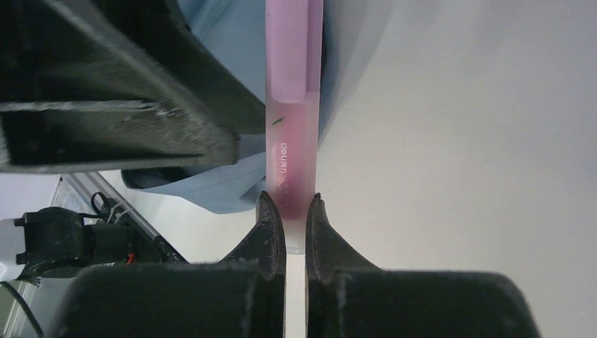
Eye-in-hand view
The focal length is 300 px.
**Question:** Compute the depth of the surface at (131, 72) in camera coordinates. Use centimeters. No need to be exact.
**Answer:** 11 cm

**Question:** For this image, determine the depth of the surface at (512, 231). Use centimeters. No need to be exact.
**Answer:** 24 cm

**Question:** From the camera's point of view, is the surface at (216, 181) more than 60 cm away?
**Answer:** no

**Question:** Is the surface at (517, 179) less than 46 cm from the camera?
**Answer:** yes

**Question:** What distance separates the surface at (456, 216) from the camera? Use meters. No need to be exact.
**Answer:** 0.26 m

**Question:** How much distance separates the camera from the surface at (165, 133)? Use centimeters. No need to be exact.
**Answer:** 11 cm

